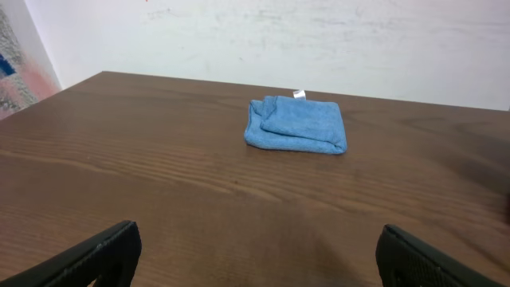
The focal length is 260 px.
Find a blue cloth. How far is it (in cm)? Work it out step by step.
Position in the image: (292, 124)
Endpoints: (249, 120), (343, 127)
Size in the image = sqrt((343 - 249)**2 + (127 - 120)**2) = 94 px
Real size ~ 15.5 cm
Depth = focal length * real size / size in the image = 260 * 15.5 / 94 = 42.9 cm
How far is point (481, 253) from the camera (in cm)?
26.3
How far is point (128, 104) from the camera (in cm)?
53.4
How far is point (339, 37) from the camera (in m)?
0.555
